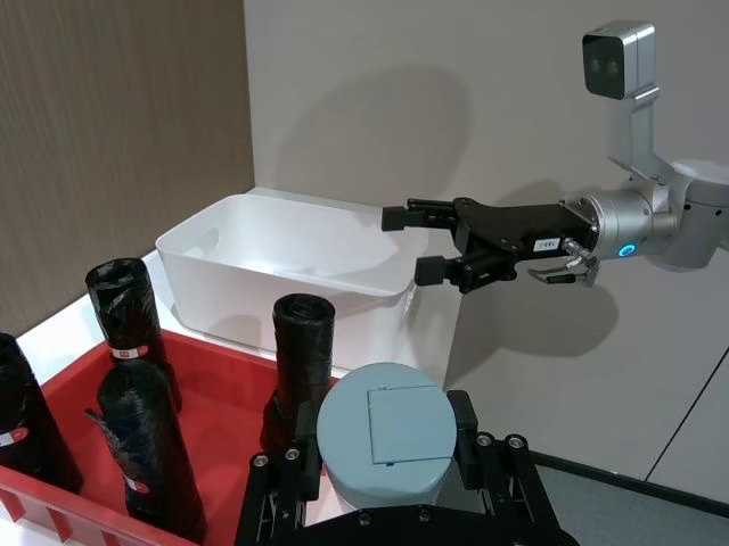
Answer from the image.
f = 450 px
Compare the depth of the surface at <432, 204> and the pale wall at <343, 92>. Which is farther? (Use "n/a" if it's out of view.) The pale wall at <343, 92>.
